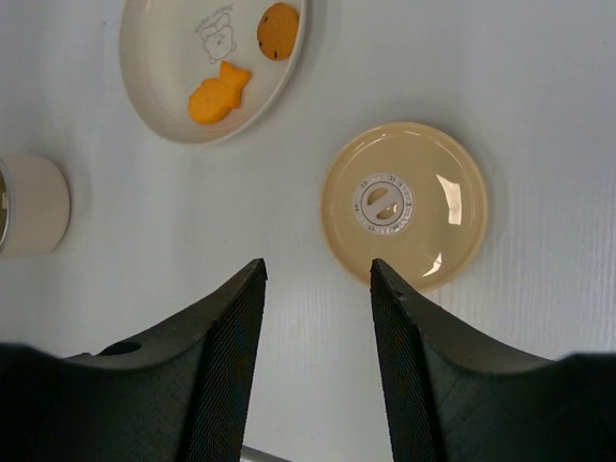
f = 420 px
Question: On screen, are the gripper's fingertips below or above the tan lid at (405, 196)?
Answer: below

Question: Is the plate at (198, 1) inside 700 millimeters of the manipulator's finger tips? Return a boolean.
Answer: true

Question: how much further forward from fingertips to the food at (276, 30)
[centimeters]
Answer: around 23.5 centimeters

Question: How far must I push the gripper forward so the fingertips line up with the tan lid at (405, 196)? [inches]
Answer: around 4.2 inches

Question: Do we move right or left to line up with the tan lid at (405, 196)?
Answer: right

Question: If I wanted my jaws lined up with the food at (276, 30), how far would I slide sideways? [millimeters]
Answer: 33 millimeters left

